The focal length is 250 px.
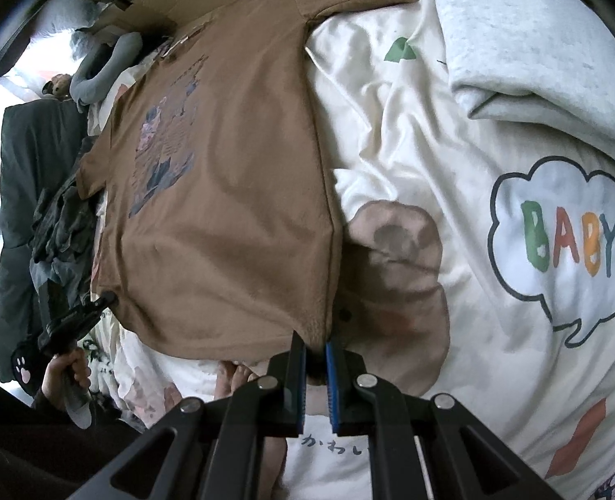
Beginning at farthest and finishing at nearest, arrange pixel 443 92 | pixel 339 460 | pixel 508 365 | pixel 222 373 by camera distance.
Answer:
1. pixel 222 373
2. pixel 339 460
3. pixel 443 92
4. pixel 508 365

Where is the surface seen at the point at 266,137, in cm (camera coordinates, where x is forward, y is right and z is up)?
(21.9, -3.9, 10.7)

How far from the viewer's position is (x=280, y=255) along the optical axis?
194 mm

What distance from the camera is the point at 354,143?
7.46 inches

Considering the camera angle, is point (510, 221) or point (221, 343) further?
point (221, 343)

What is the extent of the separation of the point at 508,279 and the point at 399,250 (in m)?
0.08

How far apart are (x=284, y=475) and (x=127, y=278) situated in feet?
1.23

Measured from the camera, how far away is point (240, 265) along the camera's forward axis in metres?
0.21

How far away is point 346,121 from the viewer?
19.4 centimetres

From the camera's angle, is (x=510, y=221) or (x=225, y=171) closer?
(x=510, y=221)

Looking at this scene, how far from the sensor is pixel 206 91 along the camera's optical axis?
0.29 meters

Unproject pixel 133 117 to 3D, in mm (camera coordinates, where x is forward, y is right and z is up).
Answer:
(421, -404, 315)

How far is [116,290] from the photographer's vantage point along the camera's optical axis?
1.042ft

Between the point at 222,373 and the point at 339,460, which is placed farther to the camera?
the point at 222,373

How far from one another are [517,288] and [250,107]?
0.28m

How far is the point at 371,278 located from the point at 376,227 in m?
0.04

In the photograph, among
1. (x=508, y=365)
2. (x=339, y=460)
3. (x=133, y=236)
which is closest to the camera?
(x=508, y=365)

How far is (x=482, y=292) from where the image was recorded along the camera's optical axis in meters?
0.14

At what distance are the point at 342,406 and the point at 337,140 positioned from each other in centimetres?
19.3

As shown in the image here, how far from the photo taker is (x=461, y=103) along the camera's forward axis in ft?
0.38

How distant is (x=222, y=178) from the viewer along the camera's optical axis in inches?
9.47

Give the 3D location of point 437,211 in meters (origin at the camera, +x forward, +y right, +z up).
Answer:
(0.154, 0.088, 0.027)

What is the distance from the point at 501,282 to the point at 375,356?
0.358 feet
